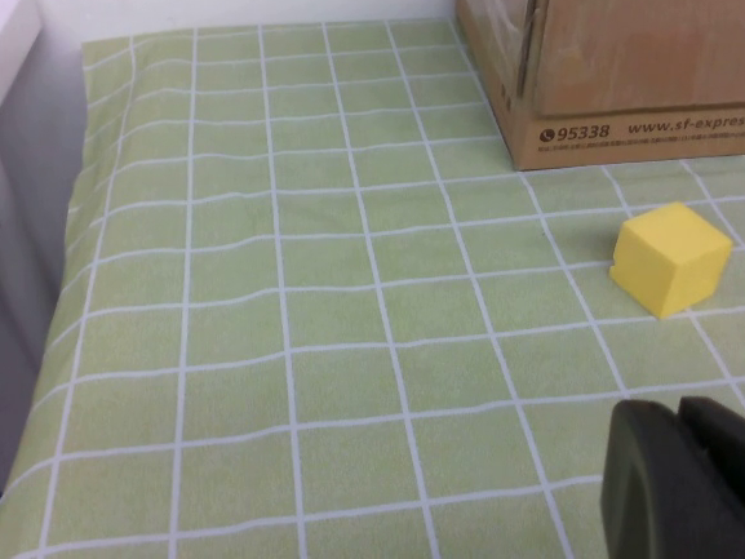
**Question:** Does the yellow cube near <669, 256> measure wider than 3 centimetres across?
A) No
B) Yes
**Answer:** B

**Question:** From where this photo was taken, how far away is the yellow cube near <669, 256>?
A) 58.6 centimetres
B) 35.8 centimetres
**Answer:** B

